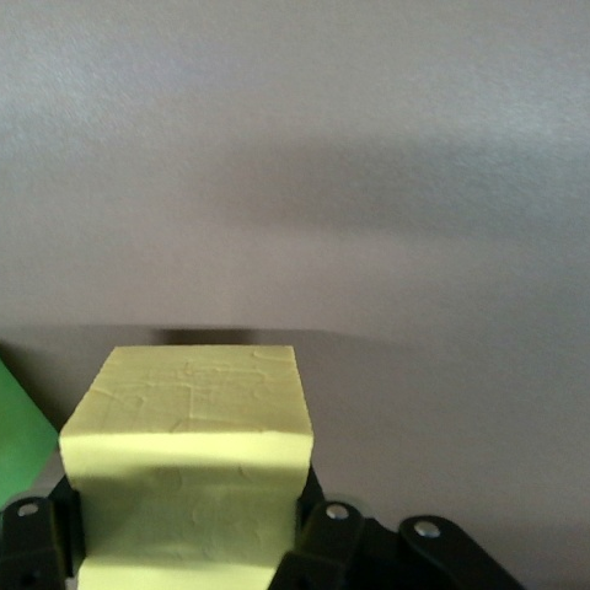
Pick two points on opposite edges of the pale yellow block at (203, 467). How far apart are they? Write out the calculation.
Actual span ~ 6.0 cm
Opposite edges: (65, 467), (307, 467)
Span in the image = 307 - 65 = 242 px
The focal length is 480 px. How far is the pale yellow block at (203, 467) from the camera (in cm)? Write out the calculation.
Depth = focal length * actual span / span in the image = 480 * 6.0 / 242 = 11.9 cm
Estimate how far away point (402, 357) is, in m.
0.198
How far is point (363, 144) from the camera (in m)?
0.172
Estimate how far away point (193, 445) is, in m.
0.114
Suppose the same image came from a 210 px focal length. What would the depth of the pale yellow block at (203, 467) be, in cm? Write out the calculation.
Depth = focal length * actual span / span in the image = 210 * 6.0 / 242 = 5.2 cm
